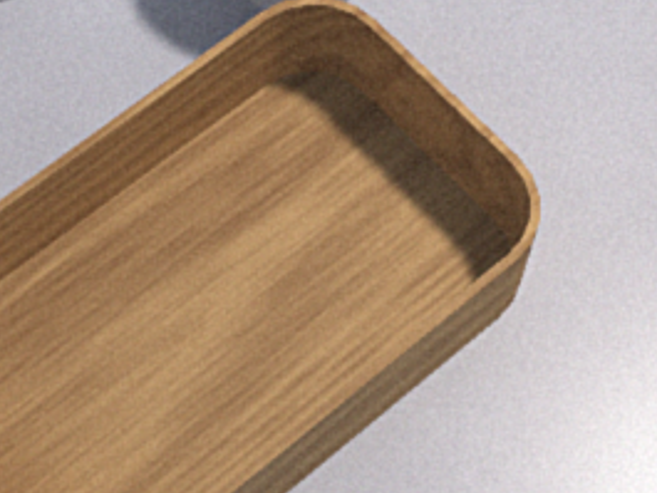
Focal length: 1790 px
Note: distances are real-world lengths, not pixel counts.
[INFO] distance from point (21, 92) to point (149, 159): 8 cm
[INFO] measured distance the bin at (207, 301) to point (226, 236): 3 cm
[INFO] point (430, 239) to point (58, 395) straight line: 19 cm
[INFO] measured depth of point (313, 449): 76 cm
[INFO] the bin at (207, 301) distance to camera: 82 cm
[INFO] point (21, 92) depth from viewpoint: 87 cm
